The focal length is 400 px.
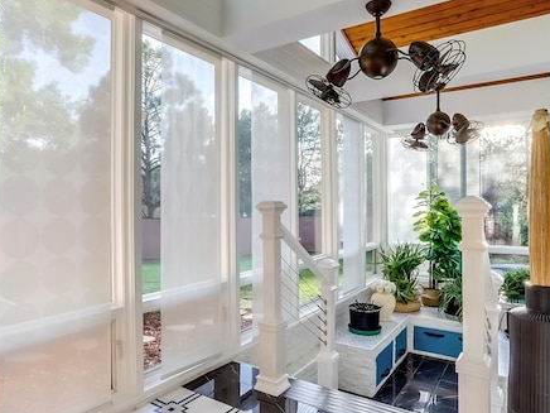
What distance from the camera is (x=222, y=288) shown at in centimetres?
285

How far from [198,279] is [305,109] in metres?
2.18

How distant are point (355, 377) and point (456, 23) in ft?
12.0

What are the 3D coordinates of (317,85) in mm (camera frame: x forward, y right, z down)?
(2461, 256, -745)

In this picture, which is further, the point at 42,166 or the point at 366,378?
the point at 366,378

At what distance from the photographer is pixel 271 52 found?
10.6ft

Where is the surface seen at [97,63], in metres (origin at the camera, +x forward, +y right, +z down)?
(2.02, -0.92, -0.74)

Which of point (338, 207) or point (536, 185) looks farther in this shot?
point (338, 207)

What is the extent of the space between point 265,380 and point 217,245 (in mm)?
945

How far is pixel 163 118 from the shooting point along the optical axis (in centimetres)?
240

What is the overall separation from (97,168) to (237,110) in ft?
4.27

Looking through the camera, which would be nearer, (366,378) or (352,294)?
(366,378)

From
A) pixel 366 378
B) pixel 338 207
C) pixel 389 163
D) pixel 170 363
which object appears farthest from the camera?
pixel 389 163

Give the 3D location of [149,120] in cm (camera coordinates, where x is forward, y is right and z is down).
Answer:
(234, -75, -51)

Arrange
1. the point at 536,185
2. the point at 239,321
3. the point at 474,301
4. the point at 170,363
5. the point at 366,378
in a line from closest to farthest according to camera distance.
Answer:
the point at 536,185 < the point at 474,301 < the point at 170,363 < the point at 239,321 < the point at 366,378

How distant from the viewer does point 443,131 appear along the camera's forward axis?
303 centimetres

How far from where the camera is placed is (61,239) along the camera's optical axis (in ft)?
6.02

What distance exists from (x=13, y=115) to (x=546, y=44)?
365 cm

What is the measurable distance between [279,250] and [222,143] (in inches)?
36.1

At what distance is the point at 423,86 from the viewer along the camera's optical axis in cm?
241

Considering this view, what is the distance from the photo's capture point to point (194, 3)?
8.12 ft

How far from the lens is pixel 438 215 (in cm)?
513

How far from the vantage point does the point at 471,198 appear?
6.00 feet
